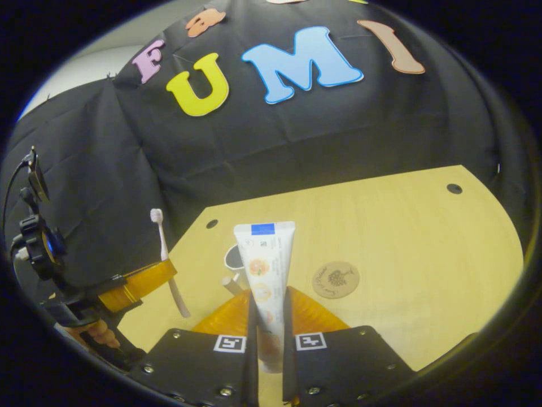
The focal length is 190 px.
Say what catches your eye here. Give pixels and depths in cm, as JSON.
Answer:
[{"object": "coaster", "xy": [336, 279], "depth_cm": 27.9}, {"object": "bench", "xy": [415, 237], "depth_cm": 27.8}, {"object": "toothpaste", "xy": [266, 265], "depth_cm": 10.2}]

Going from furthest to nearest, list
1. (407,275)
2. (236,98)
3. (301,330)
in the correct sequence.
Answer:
(236,98) → (407,275) → (301,330)

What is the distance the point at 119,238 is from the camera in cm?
73.9

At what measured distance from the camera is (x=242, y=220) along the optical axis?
608 millimetres

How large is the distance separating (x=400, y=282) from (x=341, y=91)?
59.3 cm

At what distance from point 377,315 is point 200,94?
97.1 cm

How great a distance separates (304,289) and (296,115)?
58.3 cm

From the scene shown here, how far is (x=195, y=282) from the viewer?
404 millimetres

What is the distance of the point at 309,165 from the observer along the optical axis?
63.5cm

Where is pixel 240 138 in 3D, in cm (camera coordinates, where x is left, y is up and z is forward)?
(11.9, 29.3, 67.6)

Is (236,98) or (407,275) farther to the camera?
(236,98)

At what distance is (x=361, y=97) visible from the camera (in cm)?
42.5

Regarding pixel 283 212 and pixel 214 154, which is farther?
pixel 214 154

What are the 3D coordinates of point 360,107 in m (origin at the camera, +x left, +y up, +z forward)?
(-0.282, 0.346, 0.446)

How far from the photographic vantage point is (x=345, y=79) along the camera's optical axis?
0.406 m

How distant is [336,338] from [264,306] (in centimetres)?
6.3

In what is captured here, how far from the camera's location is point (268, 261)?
101 mm

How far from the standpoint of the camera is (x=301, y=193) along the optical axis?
62.5 centimetres
